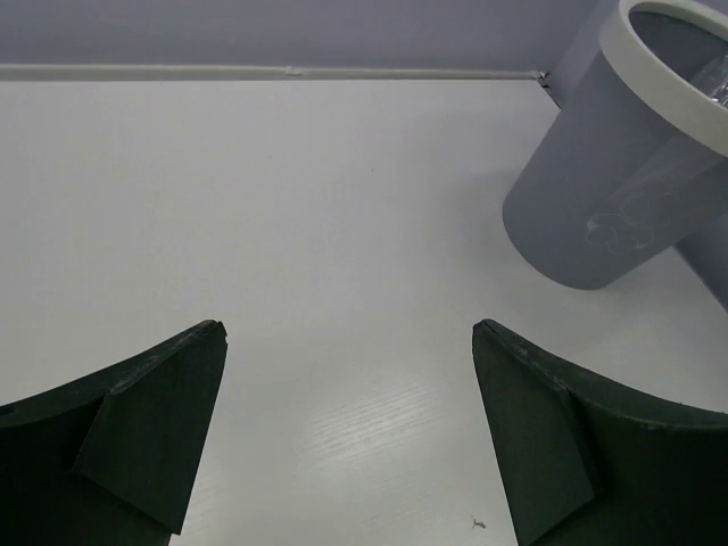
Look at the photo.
[request] What's the z-distance of the surface at (642, 505) from the camera (mm)? Roughly is fine. Say it as you would aloud.
[reply] sixty-two millimetres
[request] Tell me how far into the scene the surface at (694, 138) sits, measured from the camera. Give it in mm. Roughly is fine. Say it as you would aloud.
[reply] three hundred seventy-seven millimetres
[request] Hey, which is nearer the camera, the surface at (183, 42) or the surface at (328, 360)?
[reply] the surface at (328, 360)
[request] What's the spatial distance between the surface at (328, 360) and the surface at (694, 138) (mm)? Roughly is fine. Say it as you would aloud.
[reply] three hundred eighty-two millimetres
[request] What's the distance between the surface at (482, 474) and the surface at (183, 42) (mm)? Roughly is fine. Say it as you would aloud.
[reply] six hundred fifty-six millimetres
[request] Can you tell how far the surface at (652, 215) is from the camera (mm)? Roughly is fine. Say it as you would aloud.
[reply] four hundred fifty-eight millimetres
[request] How far away does the surface at (143, 246) sit from the point where this was shot (mm)? Roughly is fine. Say it as you would aloud.
[reply] four hundred fifty-two millimetres
[request] Camera-to-surface at (482, 474) range (mm)? Roughly is fine. Say it as you would aloud.
[reply] four hundred twenty-three millimetres
